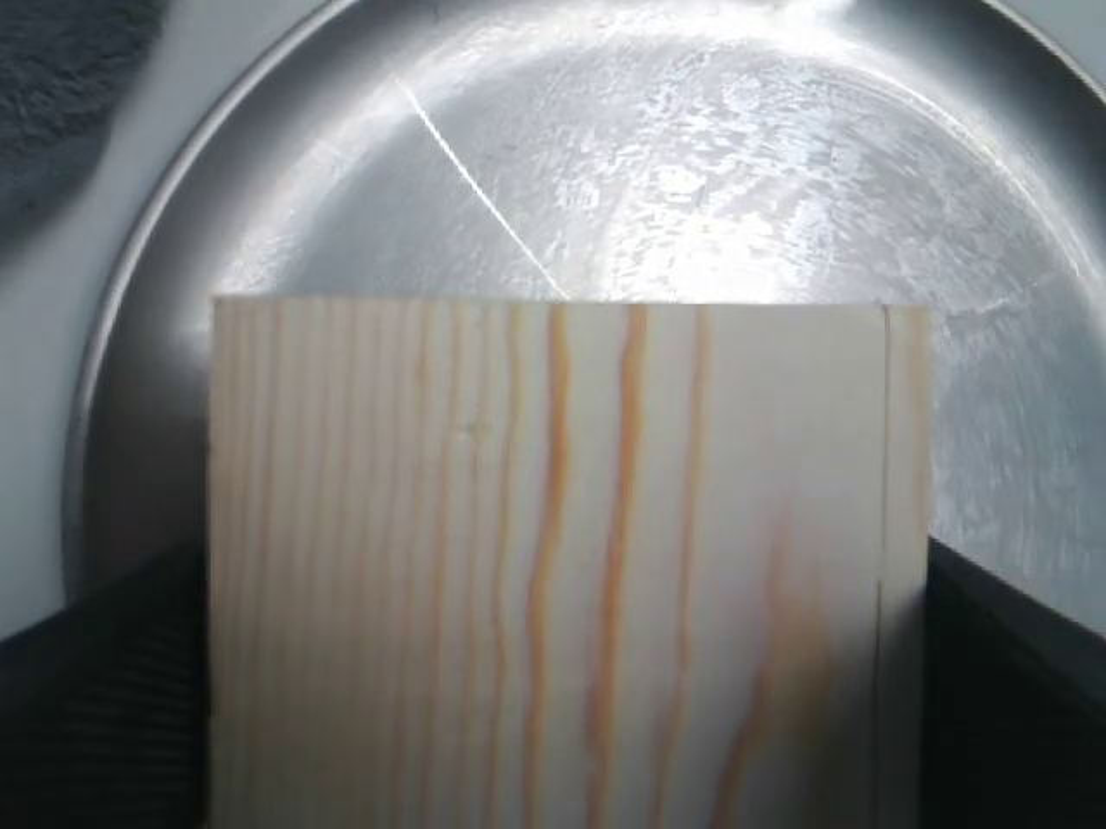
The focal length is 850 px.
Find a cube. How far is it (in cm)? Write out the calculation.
Location: (555, 572)
Edge pixels: (209, 562), (925, 562)
Size in the image = 925 − 209 = 716 px
Actual size ≈ 7.4 cm
Distance = focal length × actual size / size in the image = 850 × 7.4 / 716 = 8.8 cm
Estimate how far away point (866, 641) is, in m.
0.089
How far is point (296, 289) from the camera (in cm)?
17.7
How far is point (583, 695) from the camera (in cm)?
8.8
